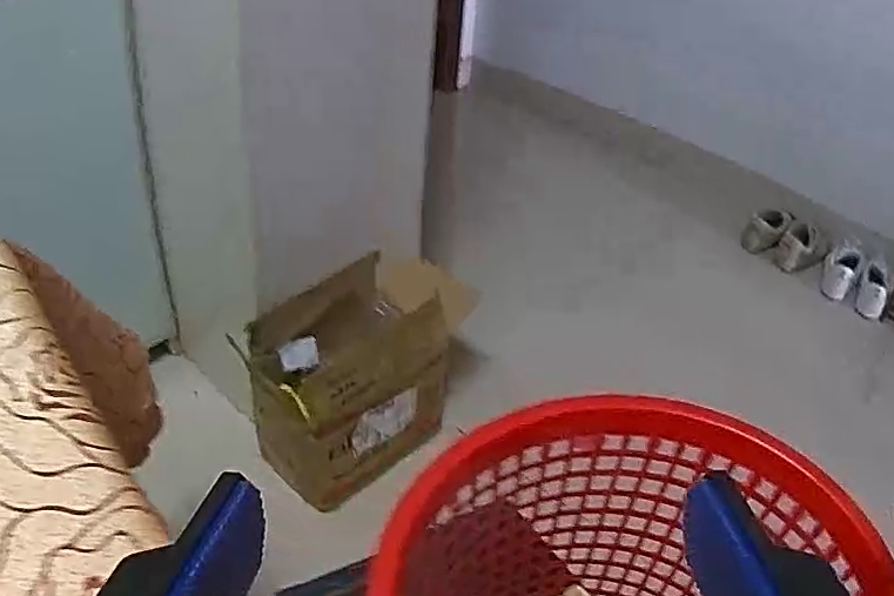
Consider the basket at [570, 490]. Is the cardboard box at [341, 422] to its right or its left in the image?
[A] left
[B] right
[A] left

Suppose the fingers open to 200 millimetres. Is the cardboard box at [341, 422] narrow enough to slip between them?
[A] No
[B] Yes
[A] No

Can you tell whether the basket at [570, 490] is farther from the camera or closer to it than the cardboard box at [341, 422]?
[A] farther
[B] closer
[B] closer

